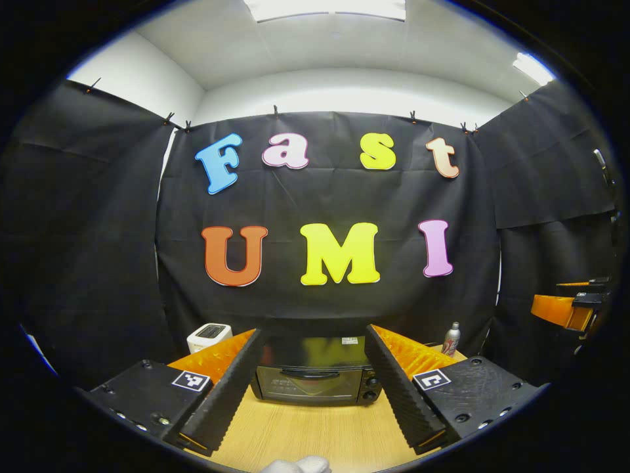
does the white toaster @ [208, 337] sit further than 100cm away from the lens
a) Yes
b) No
b

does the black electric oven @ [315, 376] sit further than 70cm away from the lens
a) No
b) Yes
a

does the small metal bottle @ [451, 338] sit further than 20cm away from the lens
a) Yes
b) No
a

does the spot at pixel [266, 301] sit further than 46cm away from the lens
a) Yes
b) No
a

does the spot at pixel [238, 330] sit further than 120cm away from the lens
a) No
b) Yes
a

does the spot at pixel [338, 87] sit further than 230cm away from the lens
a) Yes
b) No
b

